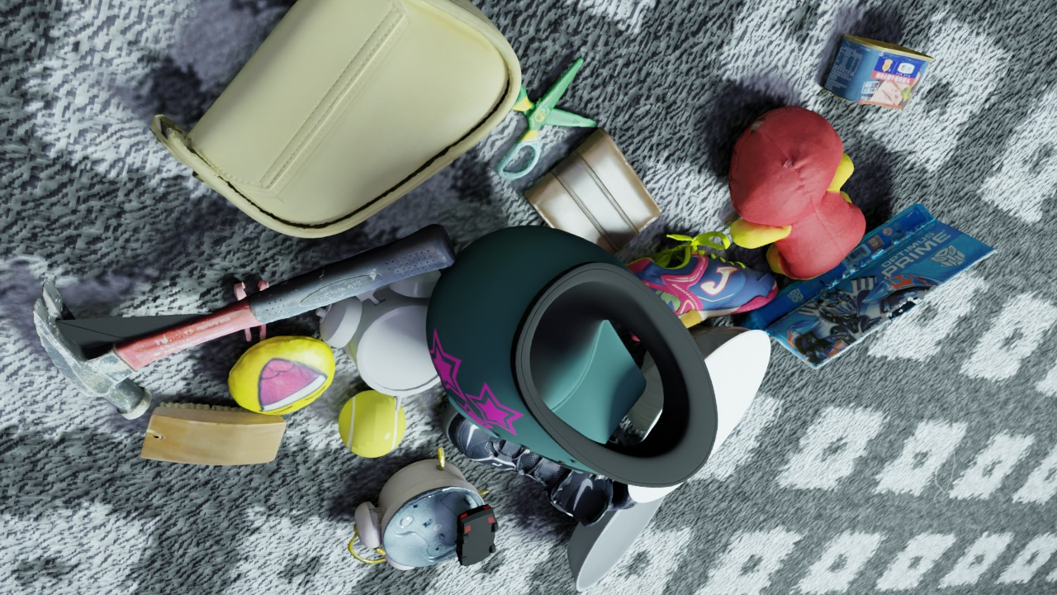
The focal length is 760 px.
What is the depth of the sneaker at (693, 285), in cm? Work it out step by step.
Opposite edges: (667, 235), (743, 312)
Physical size across the line of sight: about 11.5 cm
Apparent size = sqrt((743 - 667)^2 + (312 - 235)^2) = 108 px
Distance = focal length * physical size / apparent size = 760 * 11.5 / 108 = 80.9 cm
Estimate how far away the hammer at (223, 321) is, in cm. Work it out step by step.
Opposite edges: (34, 322), (455, 260)
Physical size across the line of sight: about 33.2 cm
Apparent size = sqrt((455 - 34)^2 + (322 - 260)^2) = 426 px
Distance = focal length * physical size / apparent size = 760 * 33.2 / 426 = 59.2 cm
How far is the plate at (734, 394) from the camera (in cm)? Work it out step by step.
Opposite edges: (709, 327), (650, 502)
Physical size across the line of sight: about 20.2 cm
Apparent size = sqrt((709 - 650)^2 + (502 - 327)^2) = 185 px
Distance = focal length * physical size / apparent size = 760 * 20.2 / 185 = 83.0 cm
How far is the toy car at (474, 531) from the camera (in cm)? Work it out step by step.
Opposite edges: (477, 506), (475, 563)
Physical size across the line of sight: about 6.2 cm
Apparent size = sqrt((477 - 475)^2 + (563 - 506)^2) = 57 px
Distance = focal length * physical size / apparent size = 760 * 6.2 / 57 = 82.7 cm
